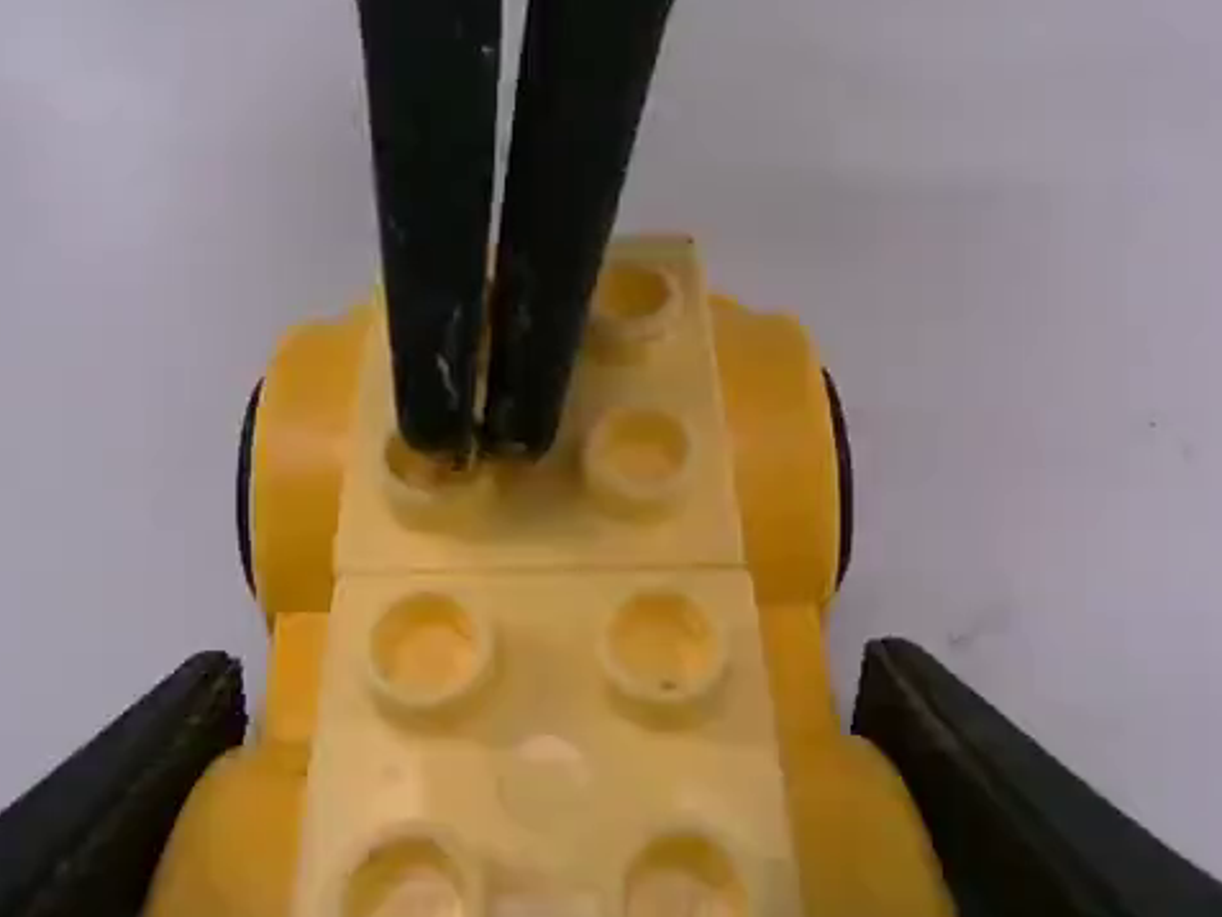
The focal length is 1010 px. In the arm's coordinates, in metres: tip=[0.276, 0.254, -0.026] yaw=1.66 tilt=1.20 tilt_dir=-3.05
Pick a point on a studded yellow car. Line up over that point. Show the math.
Studded yellow car: at (541, 585)
Spot straight below the gripper: (563, 705)
Gap right in the picture ≈ -0.001 m
Gap up in the picture ≈ -0.003 m
Picture right, in the arm's axes = (cos(yaw), sin(yaw)) = (cos(1.66), sin(1.66)) = (-0.089, 0.996)
Picture up, in the arm's axes = (-sin(yaw), cos(yaw)) = (-0.996, -0.089)
Move = gap right × picture right + gap up × picture up = -0.001 × (-0.089, 0.996) + (-0.003) × (-0.996, -0.089) = (0.003, -0.001) m
Target = tip + move = (0.276, 0.254) + (0.003, -0.001) = (0.279, 0.253) m
Distance to move = √(0.003² + (-0.001)²) = 0.003 m
Lined up before the move (within 0.02 m)? 0.003 < 0.02, so yes
